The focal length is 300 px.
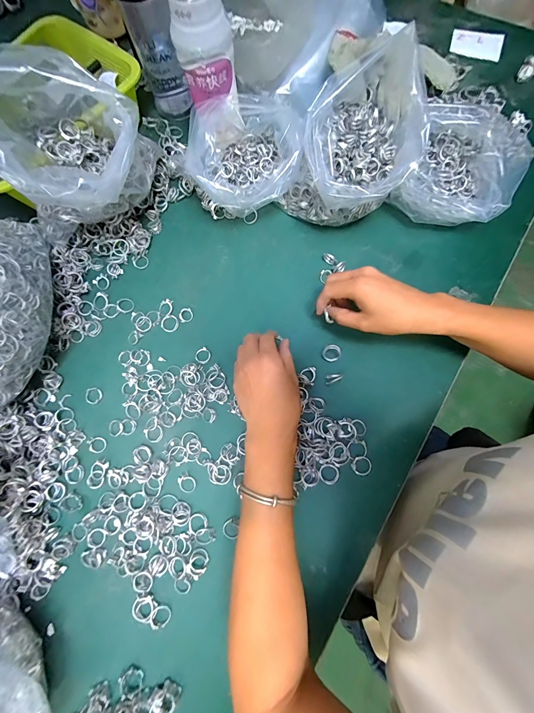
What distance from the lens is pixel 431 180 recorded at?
382 millimetres

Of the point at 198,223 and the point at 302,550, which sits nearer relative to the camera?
the point at 302,550

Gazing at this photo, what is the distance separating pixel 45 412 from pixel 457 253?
568 millimetres

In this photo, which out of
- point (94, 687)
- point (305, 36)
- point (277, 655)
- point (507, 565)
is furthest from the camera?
point (305, 36)

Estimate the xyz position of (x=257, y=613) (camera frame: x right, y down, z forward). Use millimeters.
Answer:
(-8, 205, 236)

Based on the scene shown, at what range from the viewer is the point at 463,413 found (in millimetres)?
1109

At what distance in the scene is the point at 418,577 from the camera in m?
0.204

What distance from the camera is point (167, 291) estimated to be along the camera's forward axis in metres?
0.407

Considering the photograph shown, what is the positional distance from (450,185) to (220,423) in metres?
0.423

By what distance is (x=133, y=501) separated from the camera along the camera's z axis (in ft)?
1.153

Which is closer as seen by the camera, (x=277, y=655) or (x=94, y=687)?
(x=277, y=655)

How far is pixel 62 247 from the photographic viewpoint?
0.396 meters

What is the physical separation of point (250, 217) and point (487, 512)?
16.18 inches

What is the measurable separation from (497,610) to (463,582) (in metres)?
0.019

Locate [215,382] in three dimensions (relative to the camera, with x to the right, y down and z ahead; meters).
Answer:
(-0.065, 0.033, 0.375)

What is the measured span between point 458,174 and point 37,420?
0.620m

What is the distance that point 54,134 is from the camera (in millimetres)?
340

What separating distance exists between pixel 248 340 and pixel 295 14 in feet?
1.688

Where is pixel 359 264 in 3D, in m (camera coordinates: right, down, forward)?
(0.126, -0.125, 0.404)

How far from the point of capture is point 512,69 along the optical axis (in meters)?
0.457

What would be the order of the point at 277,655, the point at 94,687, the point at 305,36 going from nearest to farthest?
the point at 277,655 → the point at 94,687 → the point at 305,36

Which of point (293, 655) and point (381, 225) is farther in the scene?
point (381, 225)

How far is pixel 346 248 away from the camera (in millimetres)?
410
